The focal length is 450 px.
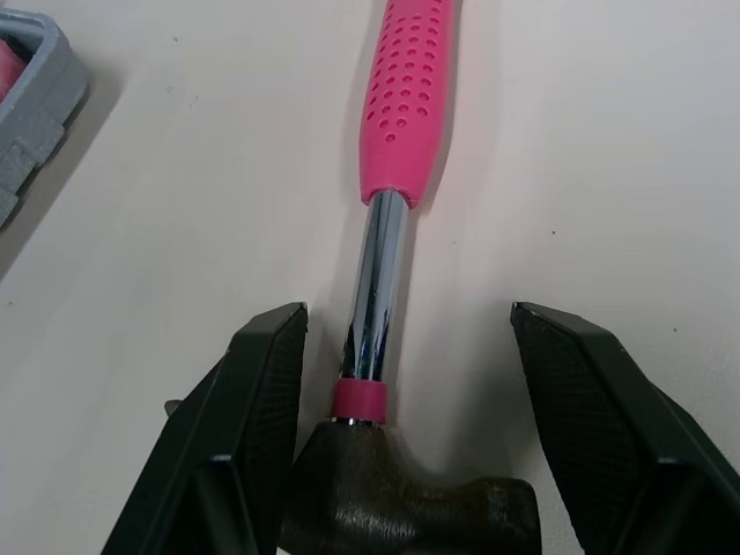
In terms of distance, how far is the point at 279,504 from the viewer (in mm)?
77

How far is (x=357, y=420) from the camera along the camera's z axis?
89 mm

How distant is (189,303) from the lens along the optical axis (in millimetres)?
110

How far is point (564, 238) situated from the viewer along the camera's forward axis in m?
0.10

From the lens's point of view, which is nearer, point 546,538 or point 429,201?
point 546,538

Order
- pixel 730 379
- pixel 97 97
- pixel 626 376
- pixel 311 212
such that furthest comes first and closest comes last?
1. pixel 97 97
2. pixel 311 212
3. pixel 730 379
4. pixel 626 376

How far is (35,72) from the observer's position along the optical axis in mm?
120

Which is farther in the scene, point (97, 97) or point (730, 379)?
point (97, 97)

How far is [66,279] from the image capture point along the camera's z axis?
117 mm

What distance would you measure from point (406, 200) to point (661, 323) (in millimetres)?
63

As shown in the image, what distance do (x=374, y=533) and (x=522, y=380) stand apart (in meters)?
0.04

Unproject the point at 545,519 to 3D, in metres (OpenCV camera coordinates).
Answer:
(0.032, 0.044, 0.080)

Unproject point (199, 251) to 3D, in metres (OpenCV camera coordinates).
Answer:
(-0.044, -0.007, 0.116)

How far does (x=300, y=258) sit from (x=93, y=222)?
62 mm

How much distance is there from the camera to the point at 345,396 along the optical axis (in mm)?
92

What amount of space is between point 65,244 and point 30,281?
1.3cm

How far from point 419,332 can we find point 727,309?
0.215ft

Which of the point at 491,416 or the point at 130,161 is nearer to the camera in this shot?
the point at 491,416

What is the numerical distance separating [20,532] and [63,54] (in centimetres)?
12.2

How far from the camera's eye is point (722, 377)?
0.09m

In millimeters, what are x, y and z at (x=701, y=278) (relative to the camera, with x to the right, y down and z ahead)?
(72, 0, 97)

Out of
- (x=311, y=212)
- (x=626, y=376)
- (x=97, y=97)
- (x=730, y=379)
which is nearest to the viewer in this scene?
(x=626, y=376)

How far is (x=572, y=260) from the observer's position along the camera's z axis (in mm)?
102
